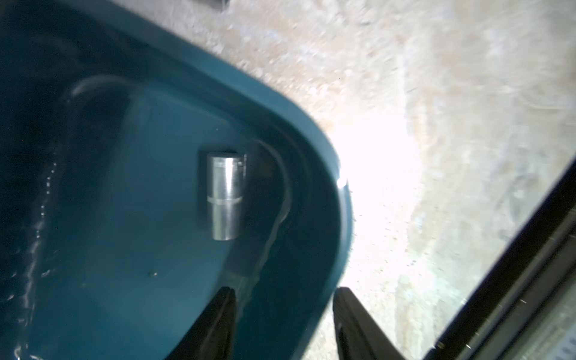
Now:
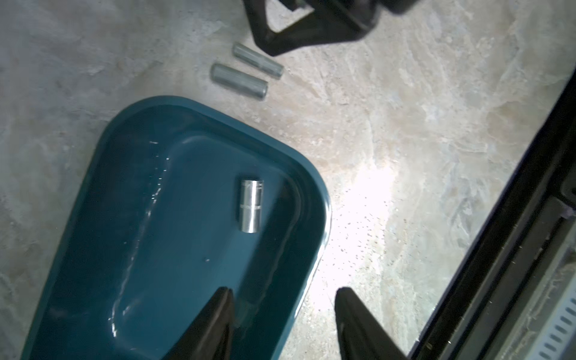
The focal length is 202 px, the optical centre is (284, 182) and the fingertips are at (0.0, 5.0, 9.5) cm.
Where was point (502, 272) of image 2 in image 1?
[543, 268]
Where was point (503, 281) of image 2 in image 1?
[542, 278]
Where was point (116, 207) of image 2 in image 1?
out of view
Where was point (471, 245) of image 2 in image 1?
[513, 236]
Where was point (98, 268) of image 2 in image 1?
out of view
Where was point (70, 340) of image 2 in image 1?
out of view
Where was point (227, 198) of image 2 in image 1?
[181, 185]
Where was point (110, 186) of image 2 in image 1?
out of view
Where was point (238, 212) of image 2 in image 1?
[203, 208]
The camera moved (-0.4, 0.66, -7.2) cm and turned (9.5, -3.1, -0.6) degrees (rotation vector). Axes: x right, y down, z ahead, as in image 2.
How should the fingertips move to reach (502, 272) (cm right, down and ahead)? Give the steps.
Same point in image 1: (543, 268)
Lens distortion: small
Without the rotation = (543, 268) rotated by (-9.5, 3.1, 0.6) degrees = (601, 324)
Disparity in x = 601 - 502 = 99 px
Pixels from centre = 601 - 284 = 317 px
Depth = (focal length * move right - pixels from centre * move ahead) / disparity = (202 * (-0.4) - 317 * (-7.2)) / 99 = (-80.8 - (-2282.4)) / 99 = 2201.6 / 99 = 22.2 cm
Right of the camera ≈ 24.1 cm
Down from the camera ≈ 9.2 cm
Offset = (right, down, depth) - fingertips = (24.1, 9.2, 22.2) - (0.0, 5.0, 9.5) = (24.1, 4.2, 12.7) cm
Between the fingers? no
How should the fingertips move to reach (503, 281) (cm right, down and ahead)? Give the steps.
Same point in image 1: (542, 278)
Lens distortion: small
Without the rotation = (542, 278) rotated by (-9.5, 3.1, 0.6) degrees = (603, 337)
Disparity in x = 603 - 503 = 100 px
Pixels from centre = 603 - 284 = 319 px
Depth = (focal length * move right - pixels from centre * move ahead) / disparity = (202 * (-0.4) - 319 * (-7.2)) / 100 = (-80.8 - (-2296.8)) / 100 = 2216 / 100 = 22.2 cm
Right of the camera ≈ 24.2 cm
Down from the camera ≈ 10.1 cm
Offset = (right, down, depth) - fingertips = (24.2, 10.1, 22.2) - (0.0, 5.0, 9.5) = (24.2, 5.1, 12.7) cm
Between the fingers? no
